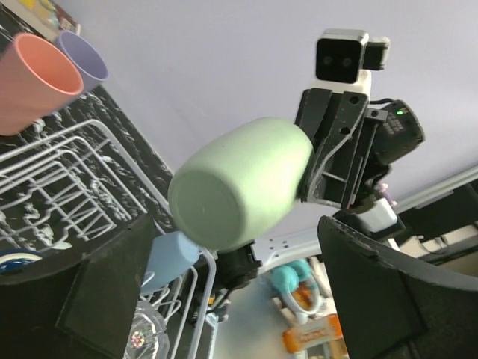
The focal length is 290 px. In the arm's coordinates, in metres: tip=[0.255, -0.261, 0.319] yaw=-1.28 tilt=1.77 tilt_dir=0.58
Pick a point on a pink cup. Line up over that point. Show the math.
Pink cup: at (33, 78)
Going straight down, the gripper lands: left of the image
Error right in the image ≈ -0.164 m, ignoring height (the point only appears right of the landing spot because of the viewpoint)
Error up in the image ≈ 0.238 m
Image right, in the arm's axes = (cos(yaw), sin(yaw)) = (cos(-1.28), sin(-1.28)) = (0.287, -0.958)
Image up, in the arm's axes = (-sin(yaw), cos(yaw)) = (0.958, 0.287)
Move = error right · image right + error up · image up = -0.164 · (0.287, -0.958) + 0.238 · (0.958, 0.287) = (0.181, 0.225) m
New position = tip + move = (0.255, -0.261) + (0.181, 0.225) = (0.436, -0.036) m
Length of the move = √(0.181² + 0.225²) = 0.289 m
Already lined up (within 0.02 m)? 0.289 ≥ 0.02, so no
